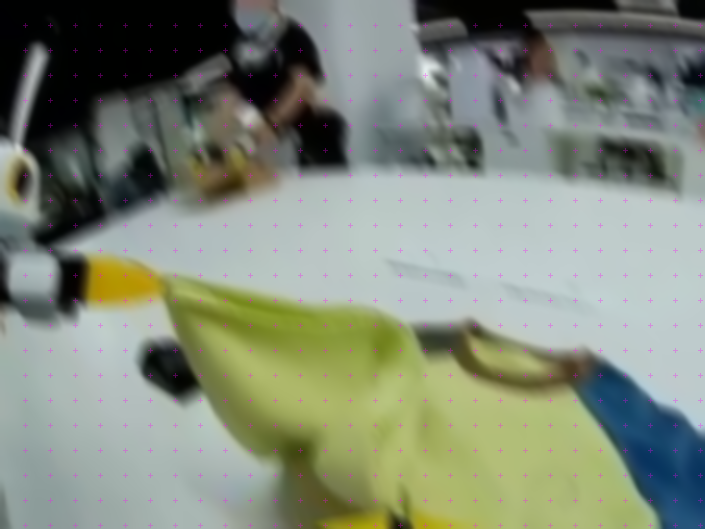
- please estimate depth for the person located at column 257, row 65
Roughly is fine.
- 1538 mm
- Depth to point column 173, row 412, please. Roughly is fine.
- 365 mm
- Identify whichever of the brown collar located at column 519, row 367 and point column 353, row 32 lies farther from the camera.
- point column 353, row 32
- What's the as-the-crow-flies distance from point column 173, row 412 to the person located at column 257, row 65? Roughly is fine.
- 1533 mm
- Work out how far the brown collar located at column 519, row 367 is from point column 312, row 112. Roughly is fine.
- 1509 mm
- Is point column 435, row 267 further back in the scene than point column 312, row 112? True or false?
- false
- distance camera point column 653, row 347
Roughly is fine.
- 320 mm
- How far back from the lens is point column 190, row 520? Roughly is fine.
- 243 mm
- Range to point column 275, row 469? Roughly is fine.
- 281 mm
